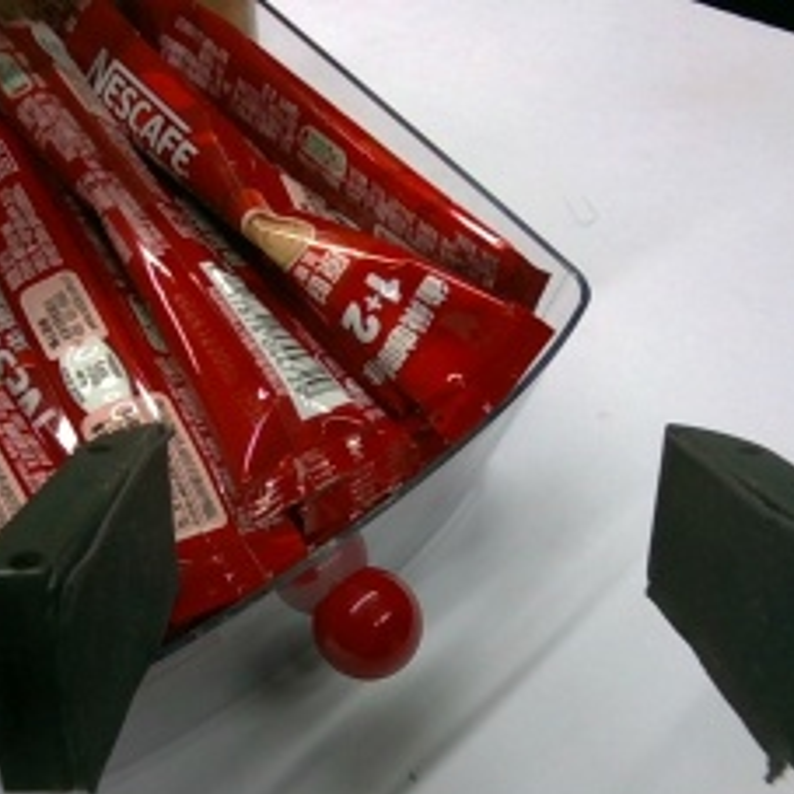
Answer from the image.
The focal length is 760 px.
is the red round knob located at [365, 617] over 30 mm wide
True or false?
False
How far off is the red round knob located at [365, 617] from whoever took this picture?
121 mm
